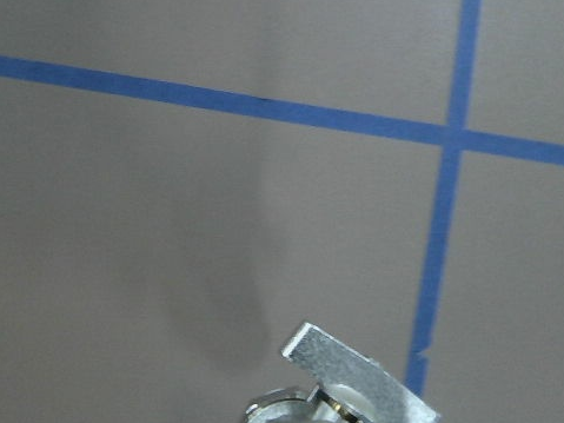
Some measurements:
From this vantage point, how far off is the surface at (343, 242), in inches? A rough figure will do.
10 inches

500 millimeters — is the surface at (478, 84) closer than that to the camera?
yes

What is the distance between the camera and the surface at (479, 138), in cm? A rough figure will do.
27 centimeters

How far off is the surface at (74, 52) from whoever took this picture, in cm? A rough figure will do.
26 centimeters

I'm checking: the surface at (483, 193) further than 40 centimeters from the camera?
no

